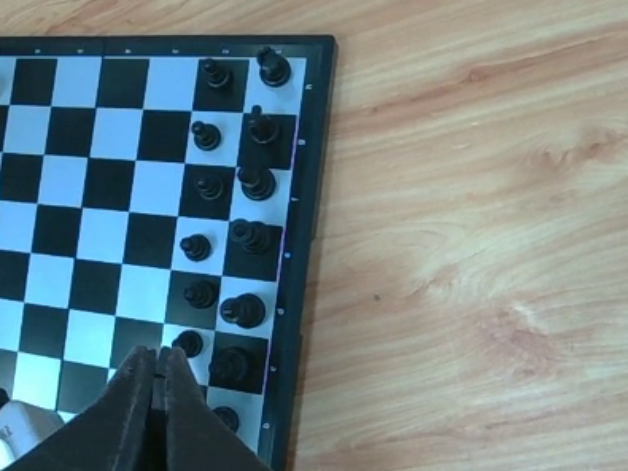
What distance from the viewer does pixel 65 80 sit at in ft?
1.374

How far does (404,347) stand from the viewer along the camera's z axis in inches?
15.15

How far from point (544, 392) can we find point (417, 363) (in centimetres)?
6.3

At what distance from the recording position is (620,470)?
36.3cm

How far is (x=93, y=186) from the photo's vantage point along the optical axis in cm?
40.7

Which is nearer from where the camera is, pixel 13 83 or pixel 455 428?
pixel 455 428

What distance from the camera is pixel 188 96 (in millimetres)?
404

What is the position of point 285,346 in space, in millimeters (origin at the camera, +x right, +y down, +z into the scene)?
(-17, 61, 378)

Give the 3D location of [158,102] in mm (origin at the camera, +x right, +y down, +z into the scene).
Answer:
(-95, -80, 407)

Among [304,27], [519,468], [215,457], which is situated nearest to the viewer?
[215,457]

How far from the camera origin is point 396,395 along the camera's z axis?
0.382m

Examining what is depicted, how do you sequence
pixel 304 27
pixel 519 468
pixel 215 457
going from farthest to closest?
pixel 304 27 → pixel 519 468 → pixel 215 457

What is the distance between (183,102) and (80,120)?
69 mm

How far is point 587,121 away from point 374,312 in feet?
0.478

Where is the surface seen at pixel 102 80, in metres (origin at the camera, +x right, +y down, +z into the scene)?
(-0.132, -0.097, 0.415)

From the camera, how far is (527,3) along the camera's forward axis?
39.6 cm

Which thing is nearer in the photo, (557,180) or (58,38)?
(557,180)

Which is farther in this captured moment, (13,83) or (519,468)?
(13,83)

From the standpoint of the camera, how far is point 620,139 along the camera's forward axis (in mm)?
382

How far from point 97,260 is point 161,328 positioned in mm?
59

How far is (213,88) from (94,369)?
7.14 inches

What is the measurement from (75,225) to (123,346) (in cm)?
8.1

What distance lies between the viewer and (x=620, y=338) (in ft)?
1.215
